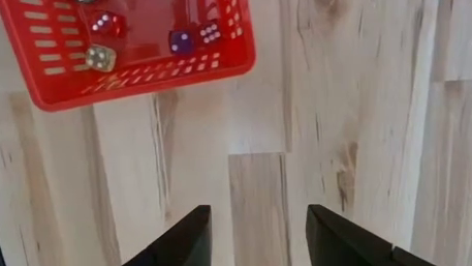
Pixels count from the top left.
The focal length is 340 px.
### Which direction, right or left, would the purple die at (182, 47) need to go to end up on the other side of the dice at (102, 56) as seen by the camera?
left

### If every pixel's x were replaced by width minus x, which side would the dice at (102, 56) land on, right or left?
right

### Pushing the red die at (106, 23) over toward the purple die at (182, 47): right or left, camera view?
right

